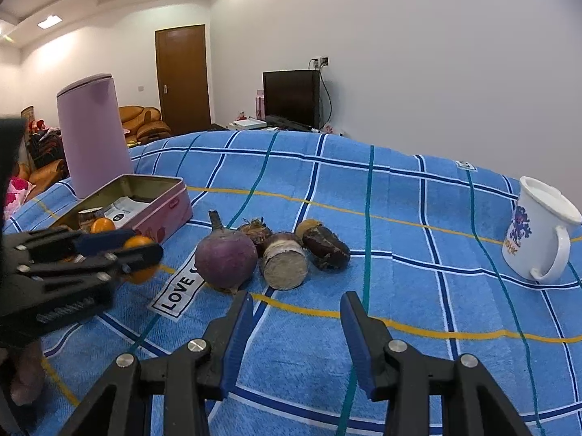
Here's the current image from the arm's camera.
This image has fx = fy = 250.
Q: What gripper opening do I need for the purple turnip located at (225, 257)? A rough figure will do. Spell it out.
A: Two inches.
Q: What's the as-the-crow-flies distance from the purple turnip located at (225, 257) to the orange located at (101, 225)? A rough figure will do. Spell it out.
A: Seven inches.
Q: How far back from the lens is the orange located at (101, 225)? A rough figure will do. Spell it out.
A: Nine inches.
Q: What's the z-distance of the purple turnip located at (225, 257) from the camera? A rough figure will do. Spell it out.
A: Seven inches.
